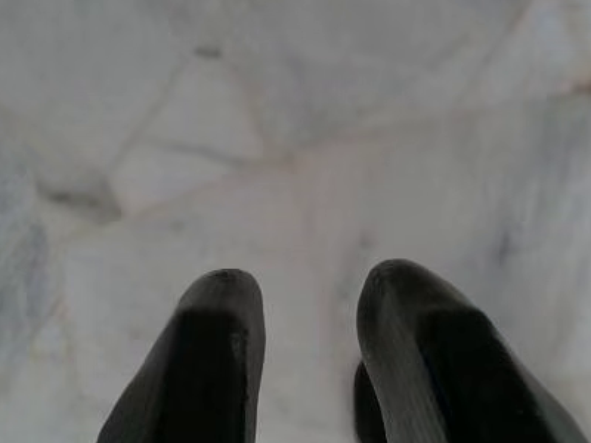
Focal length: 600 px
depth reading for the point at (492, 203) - 709 millimetres
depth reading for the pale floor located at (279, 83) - 761 millimetres
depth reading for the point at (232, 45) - 782 millimetres
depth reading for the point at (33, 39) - 832 millimetres
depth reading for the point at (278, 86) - 760 millimetres
